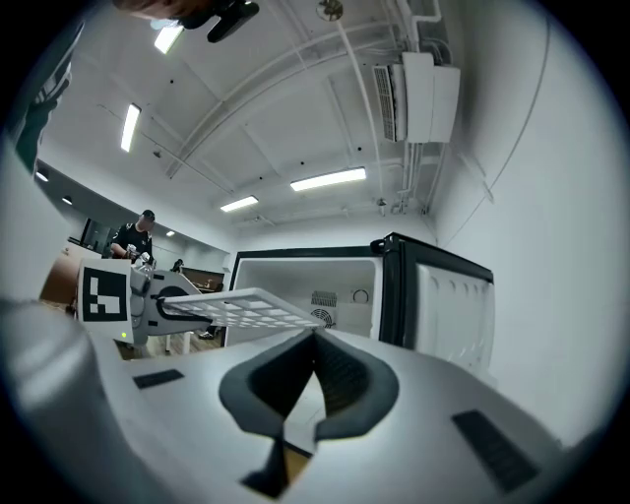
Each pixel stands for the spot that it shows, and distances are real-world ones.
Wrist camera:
**The spot at pixel column 254, row 221 is how far from the spot at pixel column 299, row 143? Roughly is fine.**
The direct distance between the spot at pixel column 299, row 143 and the spot at pixel column 254, row 221 works out to 2.9 m.

**need distance the spot at pixel column 381, row 172 to the spot at pixel column 335, row 137
Roughly is fine.**
distance from the spot at pixel column 381, row 172 to the spot at pixel column 335, row 137 is roughly 0.9 m

**What's the distance from my viewpoint to the spot at pixel column 341, row 157? Roughly is fine.**
The spot at pixel column 341, row 157 sits 2.4 m from the camera.

**For this photo, is the spot at pixel column 254, row 221 or the spot at pixel column 335, row 137 closer to the camera?**
Checking the spot at pixel column 254, row 221 against the spot at pixel column 335, row 137, the one with less depth is the spot at pixel column 335, row 137.

